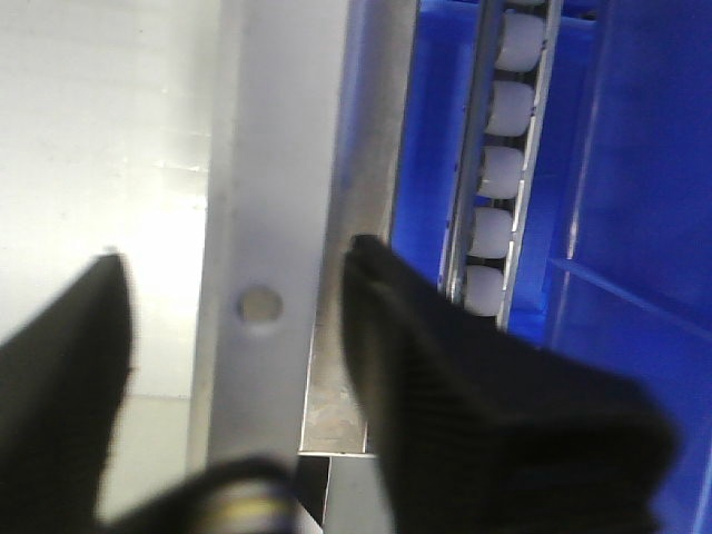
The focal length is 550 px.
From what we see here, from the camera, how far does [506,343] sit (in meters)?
0.079

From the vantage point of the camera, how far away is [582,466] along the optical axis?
0.061 m

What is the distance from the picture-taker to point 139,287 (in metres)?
0.285

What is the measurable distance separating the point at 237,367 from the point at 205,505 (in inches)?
1.31

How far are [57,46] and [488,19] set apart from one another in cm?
22.7

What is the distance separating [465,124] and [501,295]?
0.315 ft

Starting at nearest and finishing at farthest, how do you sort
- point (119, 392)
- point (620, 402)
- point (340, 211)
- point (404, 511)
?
point (620, 402)
point (404, 511)
point (119, 392)
point (340, 211)

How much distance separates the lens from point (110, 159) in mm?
298

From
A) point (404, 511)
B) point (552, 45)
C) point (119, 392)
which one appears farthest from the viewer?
point (552, 45)

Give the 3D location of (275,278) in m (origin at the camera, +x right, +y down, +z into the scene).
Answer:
(-0.013, 0.005, 0.092)

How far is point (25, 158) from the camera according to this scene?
0.293m

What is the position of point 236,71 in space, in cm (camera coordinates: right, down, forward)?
(-2.0, -2.9, 9.2)

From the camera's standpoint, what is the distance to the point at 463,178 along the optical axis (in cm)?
29.6

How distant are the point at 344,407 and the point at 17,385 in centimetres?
18.2

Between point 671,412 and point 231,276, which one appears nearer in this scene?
point 231,276

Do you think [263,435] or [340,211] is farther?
[340,211]

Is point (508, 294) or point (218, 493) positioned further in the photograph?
point (508, 294)

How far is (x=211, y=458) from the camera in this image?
0.304 ft

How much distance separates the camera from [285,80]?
0.093m

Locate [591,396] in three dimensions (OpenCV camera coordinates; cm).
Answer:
(2.6, 1.7, 6.2)

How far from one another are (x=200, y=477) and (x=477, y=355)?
38mm

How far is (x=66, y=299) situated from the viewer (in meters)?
0.095

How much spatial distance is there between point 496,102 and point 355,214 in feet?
0.407
